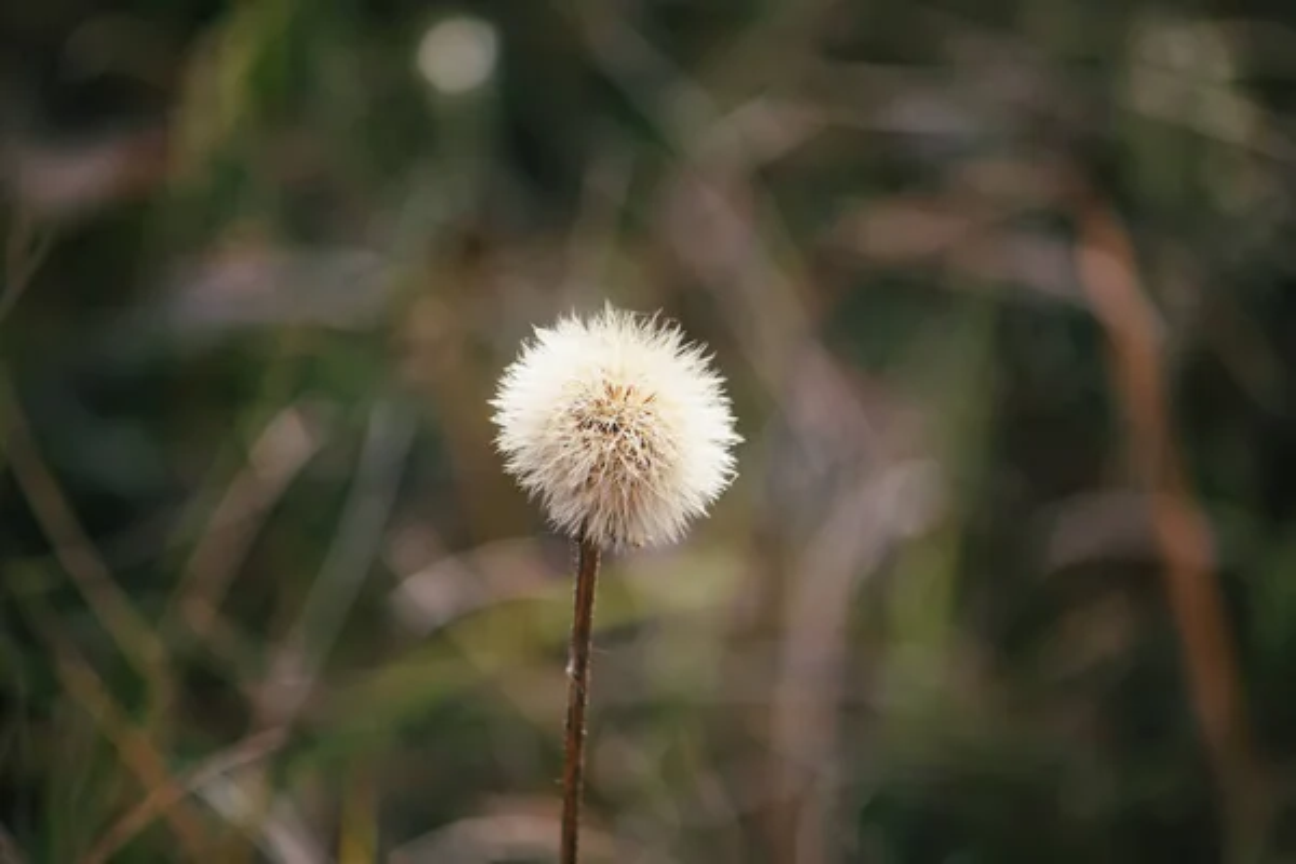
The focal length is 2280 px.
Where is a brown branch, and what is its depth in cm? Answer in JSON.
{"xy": [1169, 515], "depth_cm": 50.5}
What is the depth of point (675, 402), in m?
0.328
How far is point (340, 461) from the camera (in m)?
0.509
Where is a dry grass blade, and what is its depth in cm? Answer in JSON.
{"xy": [240, 513], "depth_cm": 46.8}
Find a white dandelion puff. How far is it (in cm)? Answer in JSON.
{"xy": [616, 428], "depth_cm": 32.5}
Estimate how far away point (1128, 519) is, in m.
0.543
